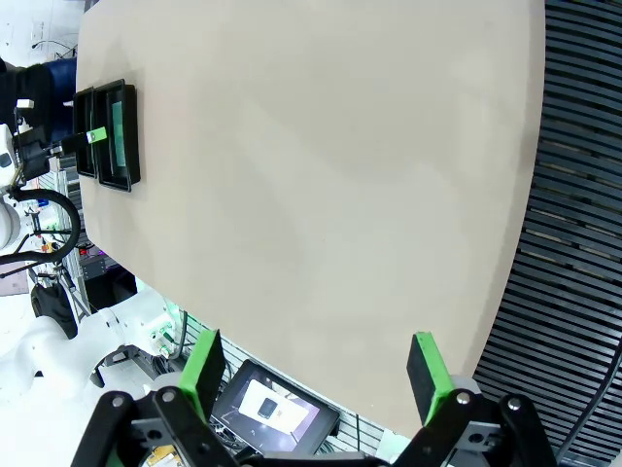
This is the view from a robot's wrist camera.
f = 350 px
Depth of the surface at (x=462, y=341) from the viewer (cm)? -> 28.1 cm
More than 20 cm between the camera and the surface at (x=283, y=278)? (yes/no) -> yes
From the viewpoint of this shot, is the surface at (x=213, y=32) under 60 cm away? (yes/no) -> yes
